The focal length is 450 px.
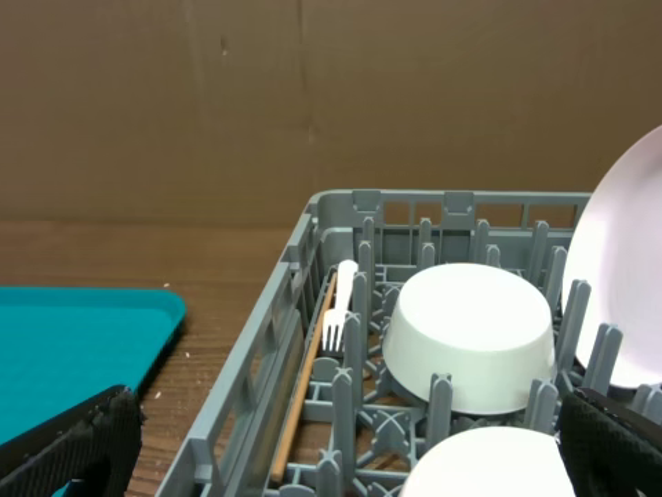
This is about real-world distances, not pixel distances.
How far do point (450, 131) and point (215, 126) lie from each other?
312mm

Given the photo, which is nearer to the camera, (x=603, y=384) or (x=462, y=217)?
(x=603, y=384)

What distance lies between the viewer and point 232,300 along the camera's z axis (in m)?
0.48

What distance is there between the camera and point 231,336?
426mm

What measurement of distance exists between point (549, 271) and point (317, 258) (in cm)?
21.4

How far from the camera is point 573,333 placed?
0.32 m

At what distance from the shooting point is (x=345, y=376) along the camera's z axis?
23.3 centimetres

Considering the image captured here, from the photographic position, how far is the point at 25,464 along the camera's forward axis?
6.4cm

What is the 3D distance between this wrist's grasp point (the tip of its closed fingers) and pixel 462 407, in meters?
0.19

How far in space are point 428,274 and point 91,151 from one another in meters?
0.56

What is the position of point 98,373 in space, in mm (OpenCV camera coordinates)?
(-195, 105, 383)

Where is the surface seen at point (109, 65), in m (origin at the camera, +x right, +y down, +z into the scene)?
(-0.293, -0.243, 0.602)

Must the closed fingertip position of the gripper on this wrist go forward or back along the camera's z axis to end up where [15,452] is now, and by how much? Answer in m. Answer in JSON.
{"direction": "back", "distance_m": 0.029}

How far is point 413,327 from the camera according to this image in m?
0.28

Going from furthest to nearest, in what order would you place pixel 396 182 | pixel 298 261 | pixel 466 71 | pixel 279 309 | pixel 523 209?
pixel 396 182, pixel 466 71, pixel 523 209, pixel 298 261, pixel 279 309

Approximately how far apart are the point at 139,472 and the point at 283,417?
0.10 meters

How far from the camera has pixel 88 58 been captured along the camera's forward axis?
0.60 metres

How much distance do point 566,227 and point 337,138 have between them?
29.9cm

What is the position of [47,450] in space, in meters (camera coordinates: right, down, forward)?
(-0.042, 0.030, 0.068)

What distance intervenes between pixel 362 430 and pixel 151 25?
54.3 centimetres

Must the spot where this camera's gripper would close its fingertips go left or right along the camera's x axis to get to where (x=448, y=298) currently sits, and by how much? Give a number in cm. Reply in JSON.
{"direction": "right", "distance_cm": 7.5}

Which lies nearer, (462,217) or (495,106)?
(462,217)

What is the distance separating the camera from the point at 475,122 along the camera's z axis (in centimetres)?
55.3

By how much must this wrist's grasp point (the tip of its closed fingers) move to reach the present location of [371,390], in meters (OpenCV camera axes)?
(0.028, 0.076, 0.254)

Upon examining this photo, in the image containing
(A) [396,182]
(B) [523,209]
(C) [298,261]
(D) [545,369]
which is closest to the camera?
(D) [545,369]

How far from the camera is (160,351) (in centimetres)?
38.5
